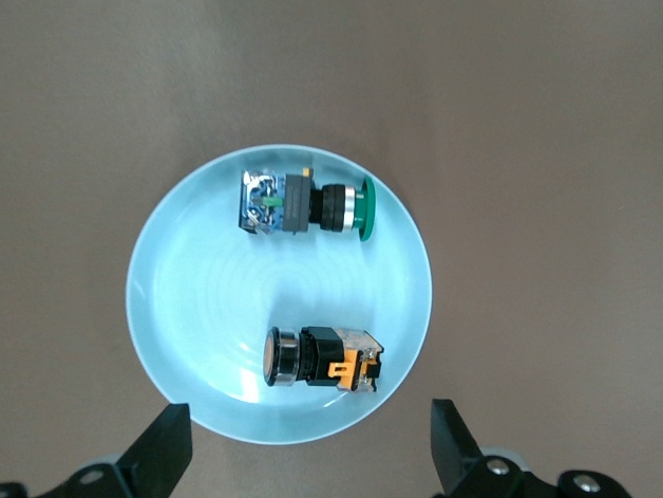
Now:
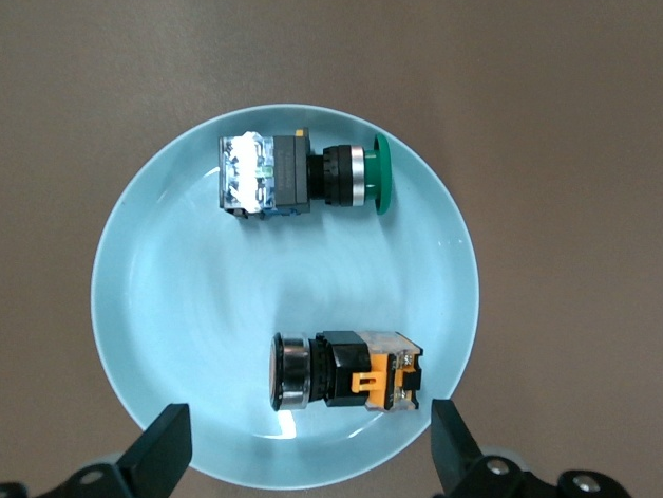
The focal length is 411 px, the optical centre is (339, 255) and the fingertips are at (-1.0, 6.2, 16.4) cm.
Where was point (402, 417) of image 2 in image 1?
[363, 396]
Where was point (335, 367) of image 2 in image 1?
[317, 357]
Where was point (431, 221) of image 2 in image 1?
[400, 248]
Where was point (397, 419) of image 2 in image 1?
[359, 397]
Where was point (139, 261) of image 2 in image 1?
[165, 260]
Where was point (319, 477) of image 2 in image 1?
[294, 436]
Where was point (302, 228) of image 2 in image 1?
[298, 244]
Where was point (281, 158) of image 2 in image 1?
[290, 192]
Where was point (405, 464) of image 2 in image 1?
[361, 431]
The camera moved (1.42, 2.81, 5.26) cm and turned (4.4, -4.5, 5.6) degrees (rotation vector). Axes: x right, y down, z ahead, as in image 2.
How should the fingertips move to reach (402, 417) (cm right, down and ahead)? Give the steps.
Match in image 1: (363, 396)
Lens distortion: small, but the shift is too small to rely on once the turn is undone
Depth by eye ≈ 20.9 cm
Right of the camera = (x - centre x) * depth / focal length = (402 - 339) * 20.9 / 411 = 3.2 cm
Down from the camera = (y - centre y) * depth / focal length = (417 - 255) * 20.9 / 411 = 8.2 cm
From the fingertips = (right, down, depth) - fingertips = (3.2, 8.2, 20.9) - (-1.0, 6.2, 16.4) = (4.2, 2.0, 4.5) cm
Between the fingers? no
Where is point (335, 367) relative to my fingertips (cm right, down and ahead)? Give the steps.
Match in image 1: (317, 357)
Lens distortion: small
Without the rotation = (317, 357) rotated by (-4.4, 4.5, -5.6) degrees = (361, 391)
Parallax in x = 361 - 335 = 26 px
Pixels from centre = 361 - 339 = 22 px
Depth = (focal length * move right - pixels from centre * move ahead) / parallax = (411 * 1.42 - 22 * 5.26) / 26 = (583.62 - 115.72) / 26 = 467.9 / 26 = 18.0 cm
Right of the camera = (x - centre x) * depth / focal length = (335 - 339) * 18.0 / 411 = -0.2 cm
Down from the camera = (y - centre y) * depth / focal length = (367 - 255) * 18.0 / 411 = 4.9 cm
From the fingertips = (right, down, depth) - fingertips = (-0.2, 4.9, 18.0) - (-1.0, 6.2, 16.4) = (0.8, -1.3, 1.6) cm
Between the fingers? no
